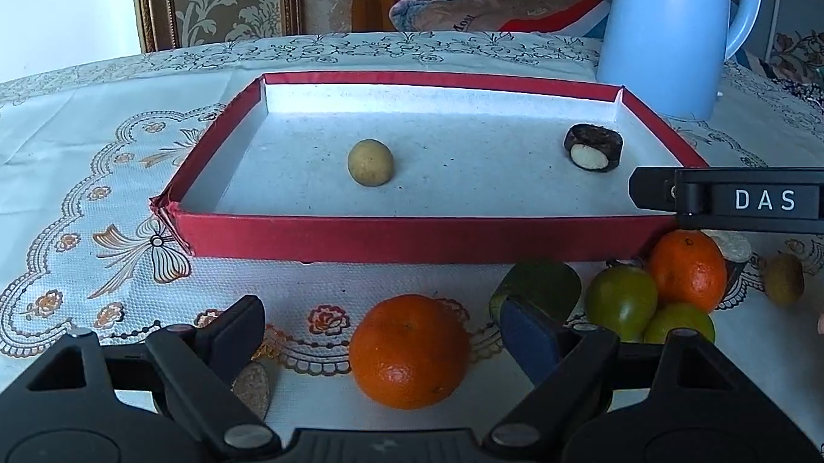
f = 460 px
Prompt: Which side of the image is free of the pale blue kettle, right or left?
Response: Left

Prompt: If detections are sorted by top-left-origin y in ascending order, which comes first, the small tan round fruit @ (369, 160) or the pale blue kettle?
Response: The pale blue kettle

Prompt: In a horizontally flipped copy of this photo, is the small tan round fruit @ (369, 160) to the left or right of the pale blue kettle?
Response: Right

